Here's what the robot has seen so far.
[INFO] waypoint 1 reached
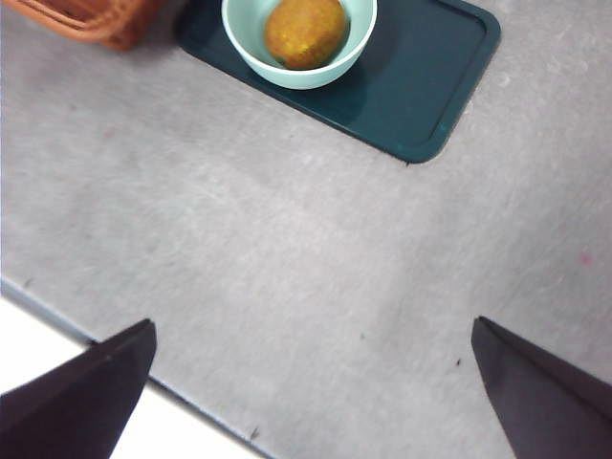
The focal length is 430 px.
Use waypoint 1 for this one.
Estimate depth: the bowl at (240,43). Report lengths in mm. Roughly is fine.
Approximately 341 mm.
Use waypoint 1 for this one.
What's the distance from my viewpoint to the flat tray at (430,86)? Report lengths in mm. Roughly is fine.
The camera is 381 mm from the flat tray at (430,86).
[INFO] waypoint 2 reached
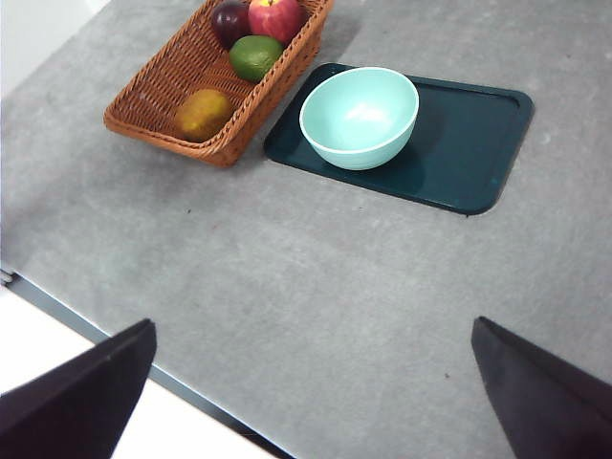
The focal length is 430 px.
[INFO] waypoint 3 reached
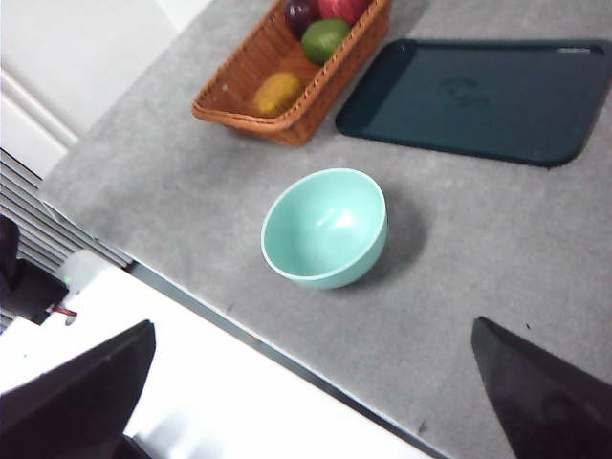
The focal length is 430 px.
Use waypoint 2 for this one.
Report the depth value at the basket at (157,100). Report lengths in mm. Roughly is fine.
It's roughly 572 mm from the lens.
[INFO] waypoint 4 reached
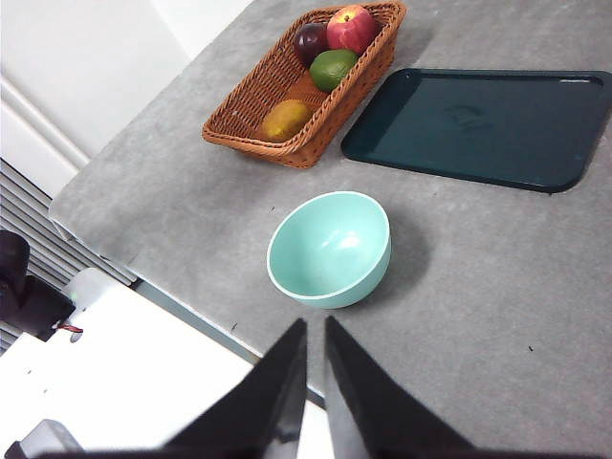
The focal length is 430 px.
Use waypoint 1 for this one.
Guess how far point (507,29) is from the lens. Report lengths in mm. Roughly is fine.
Roughly 398 mm.
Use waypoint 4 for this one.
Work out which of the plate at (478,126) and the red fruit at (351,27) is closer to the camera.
The plate is nearer.
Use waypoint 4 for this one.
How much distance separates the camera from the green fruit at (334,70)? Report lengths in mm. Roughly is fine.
About 568 mm from the camera.
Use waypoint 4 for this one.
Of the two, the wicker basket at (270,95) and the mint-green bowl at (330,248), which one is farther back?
I think the wicker basket.
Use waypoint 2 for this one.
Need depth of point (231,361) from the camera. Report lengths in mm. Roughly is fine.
Approximately 387 mm.
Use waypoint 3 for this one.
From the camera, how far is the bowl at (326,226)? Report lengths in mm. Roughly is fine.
Roughly 438 mm.
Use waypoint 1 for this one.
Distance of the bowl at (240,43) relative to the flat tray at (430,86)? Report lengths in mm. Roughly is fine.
Estimated: 167 mm.
